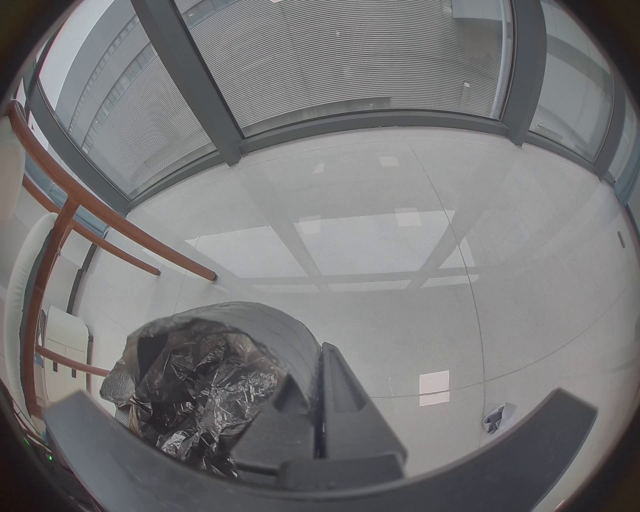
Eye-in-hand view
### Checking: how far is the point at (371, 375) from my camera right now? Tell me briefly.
The point at (371, 375) sits 26.5 cm from the camera.

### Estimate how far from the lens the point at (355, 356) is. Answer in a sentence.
From the lens, the point at (355, 356) is about 28.9 cm away.

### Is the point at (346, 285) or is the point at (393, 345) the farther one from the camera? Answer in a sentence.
Comparing the point at (346, 285) with the point at (393, 345), the object at greater depth is the point at (346, 285).

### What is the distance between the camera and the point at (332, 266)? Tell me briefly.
The point at (332, 266) sits 38.5 cm from the camera.

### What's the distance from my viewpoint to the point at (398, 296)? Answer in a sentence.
The distance between the lens and the point at (398, 296) is 32.1 cm.

